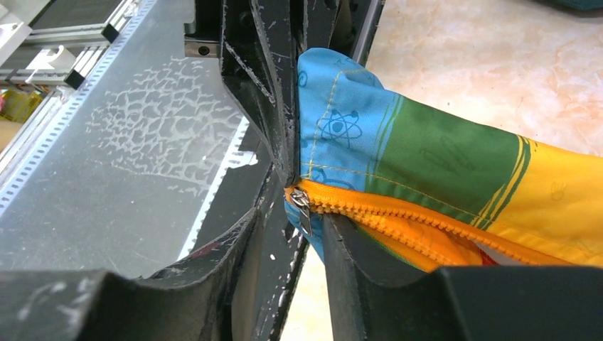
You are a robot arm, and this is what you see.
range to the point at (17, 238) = 413 mm
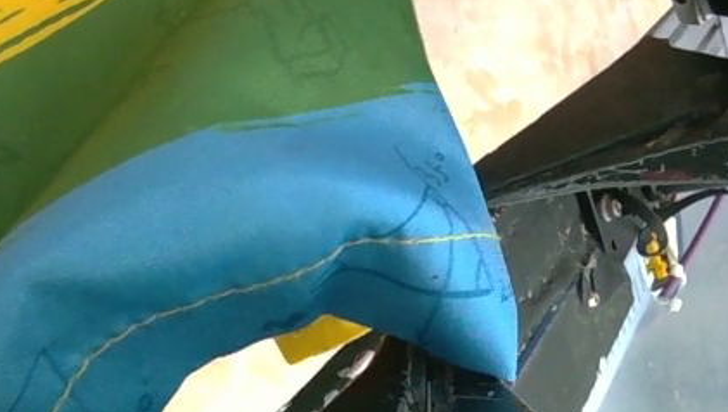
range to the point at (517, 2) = 366 mm
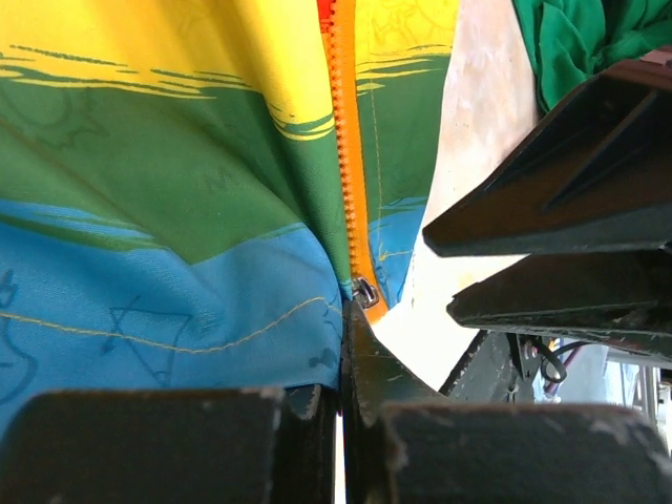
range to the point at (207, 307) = 104 mm
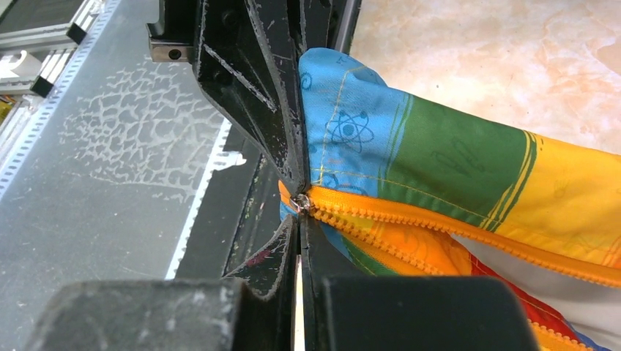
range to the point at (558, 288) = 197 mm
